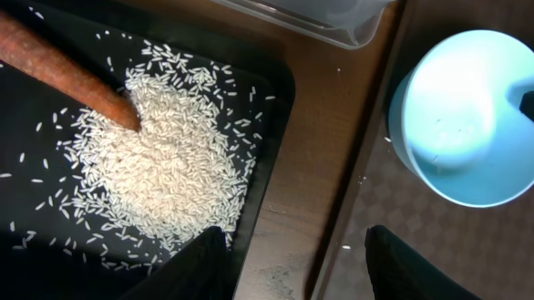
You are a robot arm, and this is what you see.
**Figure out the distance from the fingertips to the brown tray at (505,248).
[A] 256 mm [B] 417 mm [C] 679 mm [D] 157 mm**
A

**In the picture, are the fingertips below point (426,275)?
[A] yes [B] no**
B

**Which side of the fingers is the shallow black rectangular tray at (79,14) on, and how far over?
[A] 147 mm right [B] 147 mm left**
B

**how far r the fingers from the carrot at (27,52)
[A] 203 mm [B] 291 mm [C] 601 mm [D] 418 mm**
A

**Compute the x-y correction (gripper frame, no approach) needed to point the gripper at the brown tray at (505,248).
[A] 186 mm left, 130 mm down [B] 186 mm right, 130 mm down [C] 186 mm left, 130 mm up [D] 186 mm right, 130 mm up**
B

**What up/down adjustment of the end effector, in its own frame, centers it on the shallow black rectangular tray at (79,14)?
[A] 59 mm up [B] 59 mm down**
A

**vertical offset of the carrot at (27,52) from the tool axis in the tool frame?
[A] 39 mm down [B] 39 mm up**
B

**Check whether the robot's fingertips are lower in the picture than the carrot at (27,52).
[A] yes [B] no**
A

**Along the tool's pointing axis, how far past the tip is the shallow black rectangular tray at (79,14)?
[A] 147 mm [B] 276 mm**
A

